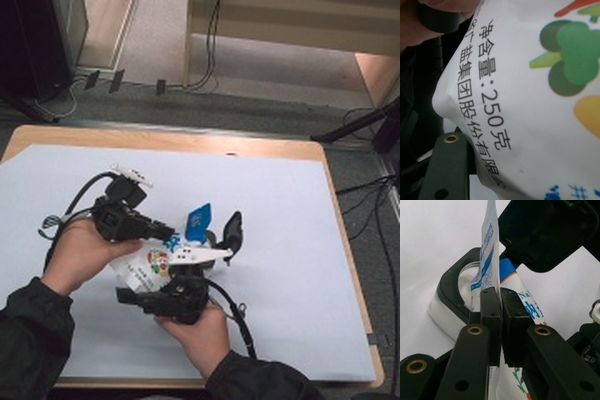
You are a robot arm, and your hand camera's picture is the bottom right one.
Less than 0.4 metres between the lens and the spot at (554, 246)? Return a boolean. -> true
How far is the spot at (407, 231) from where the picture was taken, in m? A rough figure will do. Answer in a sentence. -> In this image, the depth of the spot at (407, 231) is roughly 0.24 metres.
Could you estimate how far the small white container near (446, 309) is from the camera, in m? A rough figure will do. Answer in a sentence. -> In this image, the depth of the small white container near (446, 309) is roughly 0.16 metres.
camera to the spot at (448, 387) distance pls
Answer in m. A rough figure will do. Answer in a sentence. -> The estimated depth of the spot at (448, 387) from the camera is 0.05 metres.
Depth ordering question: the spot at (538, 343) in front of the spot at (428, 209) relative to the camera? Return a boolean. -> true
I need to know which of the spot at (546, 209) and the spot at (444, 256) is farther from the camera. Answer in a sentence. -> In this photo, of the spot at (546, 209) and the spot at (444, 256), the more distant one is the spot at (444, 256).
